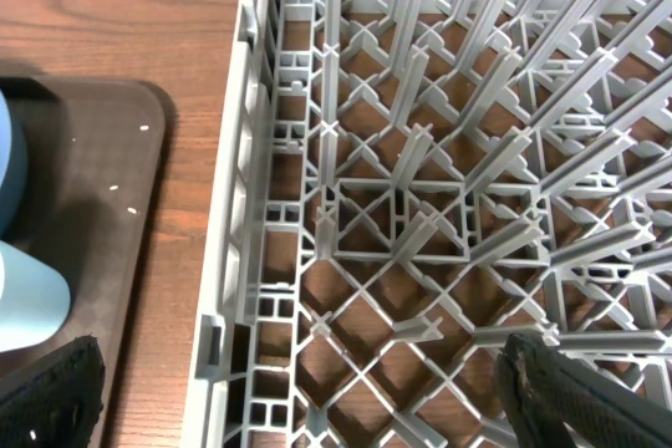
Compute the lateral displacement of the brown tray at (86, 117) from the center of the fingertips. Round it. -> left by 18 cm
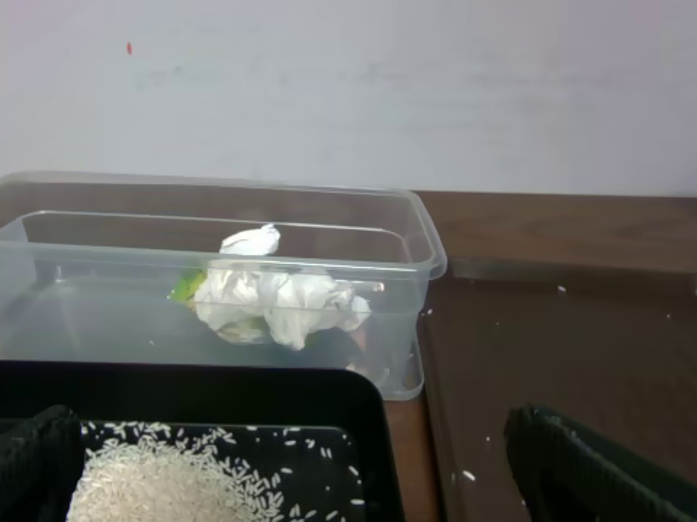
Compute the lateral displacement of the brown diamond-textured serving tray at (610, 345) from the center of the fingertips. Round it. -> right by 25 cm
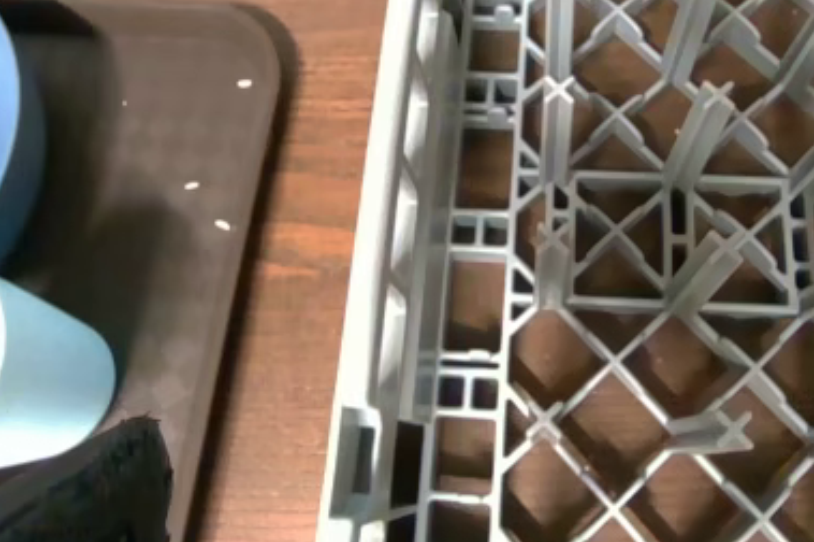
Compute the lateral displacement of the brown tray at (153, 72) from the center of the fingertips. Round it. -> left by 17 cm
